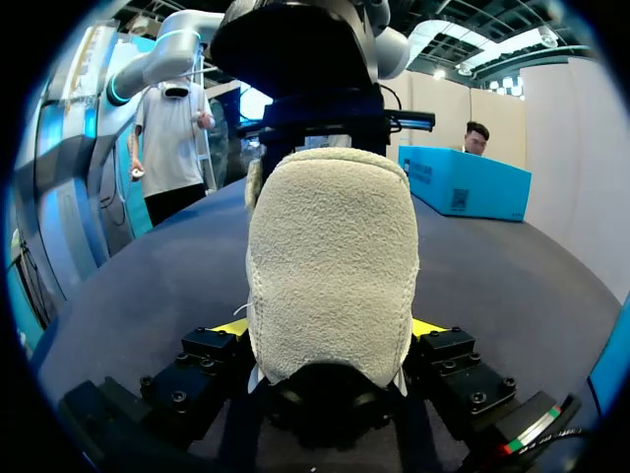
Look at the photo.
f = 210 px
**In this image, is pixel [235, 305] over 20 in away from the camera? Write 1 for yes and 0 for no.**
0

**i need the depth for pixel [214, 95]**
It's 173.7 cm away.

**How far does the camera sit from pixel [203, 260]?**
Its depth is about 23.2 cm.

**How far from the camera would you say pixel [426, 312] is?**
That's 15.7 cm.

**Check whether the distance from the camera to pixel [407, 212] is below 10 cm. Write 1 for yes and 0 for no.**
1

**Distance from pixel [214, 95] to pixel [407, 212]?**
Roughly 280.2 cm in a straight line.

